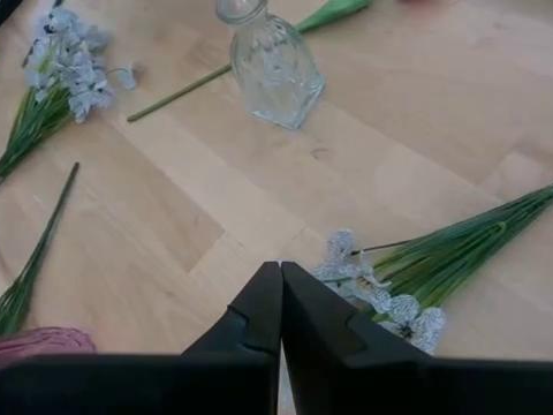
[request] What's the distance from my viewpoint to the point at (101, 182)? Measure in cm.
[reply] That's 37.3 cm.
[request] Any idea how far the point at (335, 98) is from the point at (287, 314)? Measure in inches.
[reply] Around 10.6 in, point to point.
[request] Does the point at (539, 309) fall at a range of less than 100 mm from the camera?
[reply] no
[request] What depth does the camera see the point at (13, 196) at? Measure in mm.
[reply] Estimated at 407 mm.
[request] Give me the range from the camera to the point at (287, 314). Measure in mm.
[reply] 88 mm, roughly.
